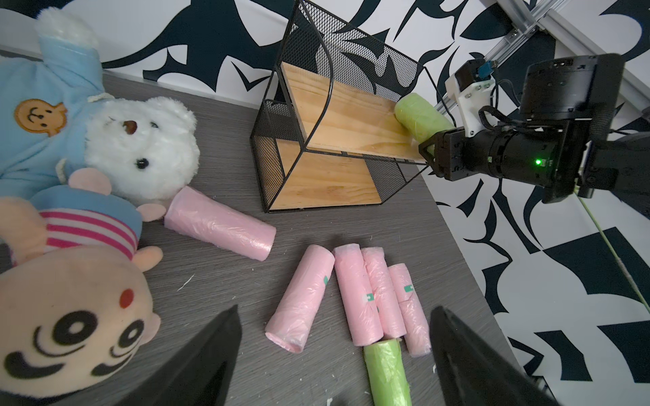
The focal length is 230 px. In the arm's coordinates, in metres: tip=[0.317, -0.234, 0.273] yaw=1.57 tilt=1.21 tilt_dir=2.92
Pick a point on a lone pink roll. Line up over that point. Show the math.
Lone pink roll: at (219, 223)
Going straight down, the gripper lands at: (219, 368)
Offset right in the image: about -0.050 m
Offset up in the image: about 0.143 m
Image right, in the arm's axes = (cos(yaw), sin(yaw)) = (cos(1.57), sin(1.57)) = (0.001, 1.000)
Image up, in the arm's axes = (-sin(yaw), cos(yaw)) = (-1.000, 0.001)
Move = offset right * image right + offset up * image up = -0.050 * (0.001, 1.000) + 0.143 * (-1.000, 0.001) = (-0.143, -0.050) m
Goal = tip + move = (0.317, -0.234) + (-0.143, -0.050) = (0.174, -0.284) m
Length of the move = sqrt((-0.143)^2 + (-0.050)^2) = 0.151 m
Lined up before the move (within 0.02 m)? 0.151 >= 0.02, so no
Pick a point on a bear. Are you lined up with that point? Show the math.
Bear: at (141, 140)
Going straight down, the gripper lands at: (219, 368)
Offset right in the image: about -0.151 m
Offset up in the image: about 0.177 m
Image right, in the arm's axes = (cos(yaw), sin(yaw)) = (cos(1.57), sin(1.57)) = (0.001, 1.000)
Image up, in the arm's axes = (-sin(yaw), cos(yaw)) = (-1.000, 0.001)
Move = offset right * image right + offset up * image up = -0.151 * (0.001, 1.000) + 0.177 * (-1.000, 0.001) = (-0.177, -0.151) m
Goal = tip + move = (0.317, -0.234) + (-0.177, -0.151) = (0.140, -0.385) m
Length of the move = sqrt((-0.177)^2 + (-0.151)^2) = 0.233 m
Lined up (within 0.02 m)? 0.233 >= 0.02, so no
